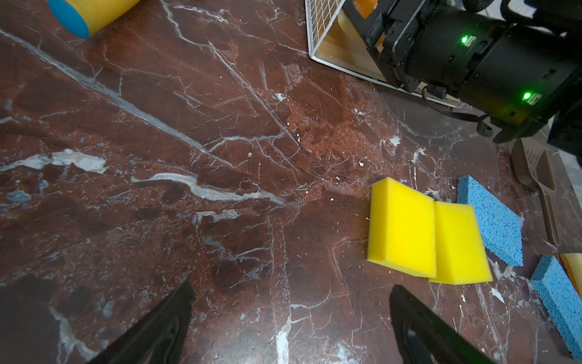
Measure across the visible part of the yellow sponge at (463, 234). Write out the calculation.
Physical size: about 9.5 cm
Opposite edges: (460, 284), (466, 204)
Size in the image = sqrt((466 - 460)^2 + (284 - 204)^2) = 80 px
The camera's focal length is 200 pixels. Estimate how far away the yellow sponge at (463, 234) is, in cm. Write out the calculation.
Depth = focal length * physical size / size in the image = 200 * 9.5 / 80 = 23.8 cm
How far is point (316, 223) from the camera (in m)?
0.210
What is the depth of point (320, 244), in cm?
20.5
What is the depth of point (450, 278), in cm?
22.3
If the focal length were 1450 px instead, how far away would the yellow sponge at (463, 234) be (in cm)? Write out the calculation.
Depth = focal length * physical size / size in the image = 1450 * 9.5 / 80 = 172.2 cm
